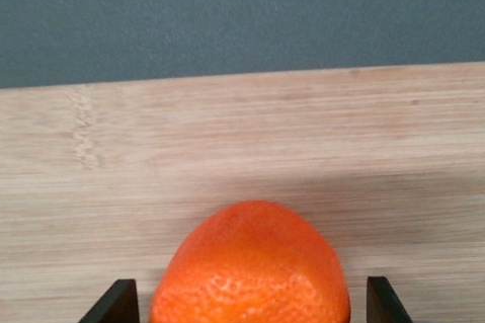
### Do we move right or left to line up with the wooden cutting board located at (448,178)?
right

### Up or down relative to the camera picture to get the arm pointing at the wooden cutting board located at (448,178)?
up

